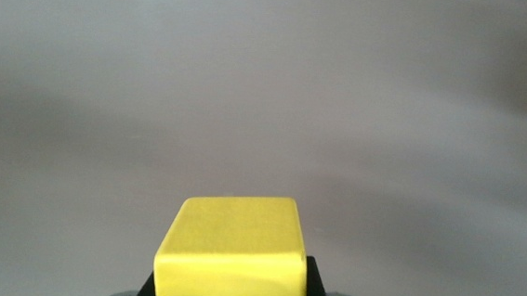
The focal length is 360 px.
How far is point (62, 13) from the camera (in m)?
0.406
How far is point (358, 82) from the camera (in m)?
0.389
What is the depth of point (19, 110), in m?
0.439
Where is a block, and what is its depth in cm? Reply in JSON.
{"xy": [230, 259], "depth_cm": 11.6}
